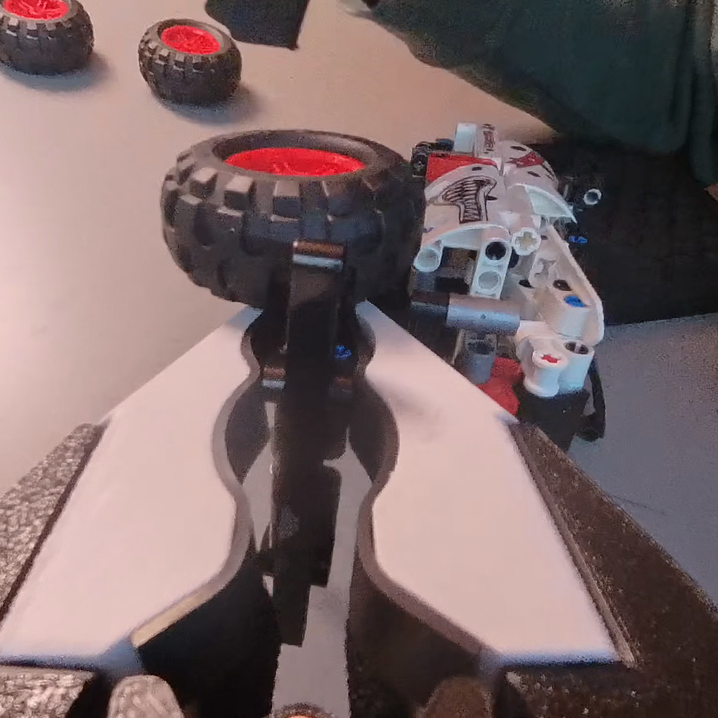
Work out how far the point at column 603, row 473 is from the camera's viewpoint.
About 24.6 cm
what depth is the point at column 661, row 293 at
About 31.1 cm
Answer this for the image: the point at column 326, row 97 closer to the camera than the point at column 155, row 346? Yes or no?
No
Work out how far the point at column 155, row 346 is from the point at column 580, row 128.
About 27.7 cm
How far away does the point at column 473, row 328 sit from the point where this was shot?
About 13.8 cm
